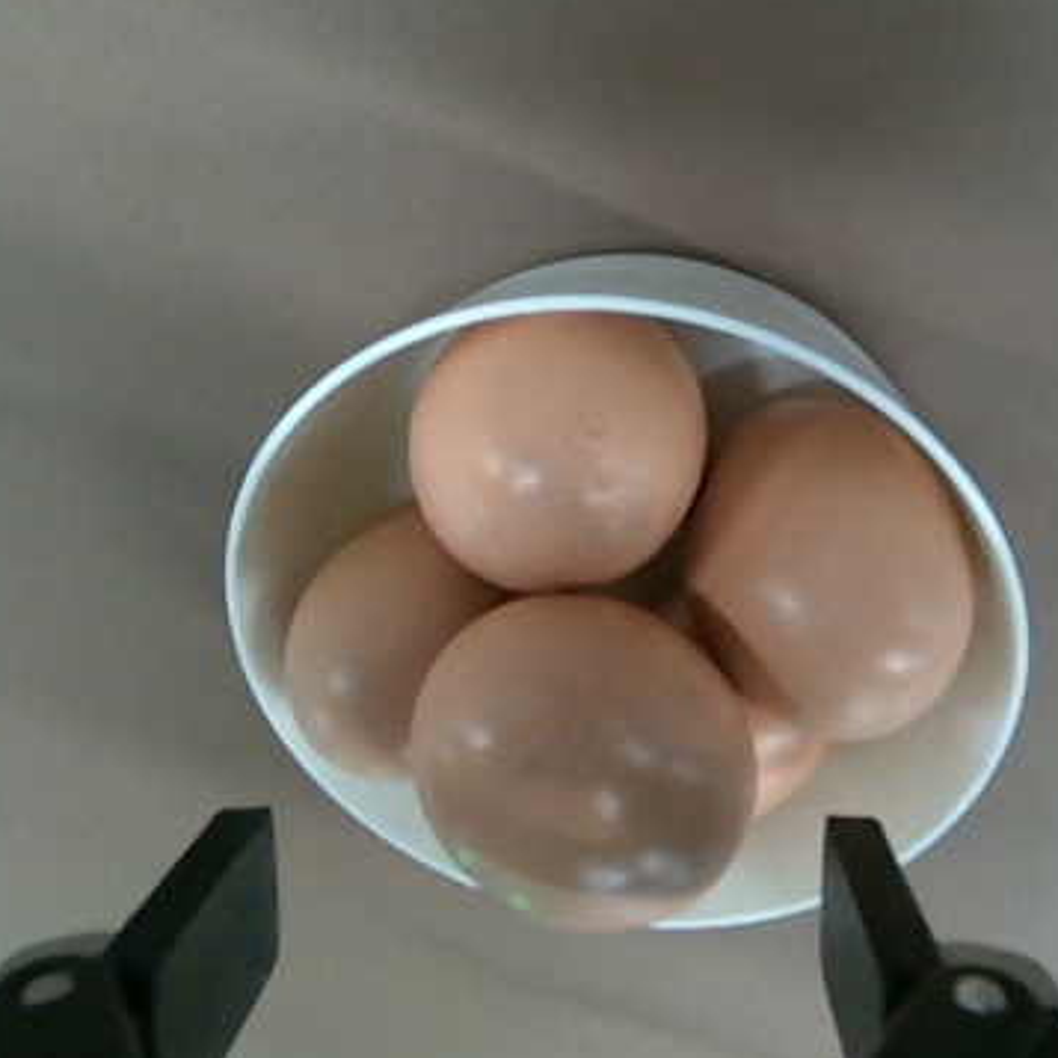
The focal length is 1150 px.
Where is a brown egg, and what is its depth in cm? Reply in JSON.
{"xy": [582, 760], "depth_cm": 14.1}
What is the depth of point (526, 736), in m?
0.141
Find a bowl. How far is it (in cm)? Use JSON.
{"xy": [333, 463], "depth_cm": 18.4}
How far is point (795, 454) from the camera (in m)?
0.163
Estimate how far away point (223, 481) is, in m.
0.223
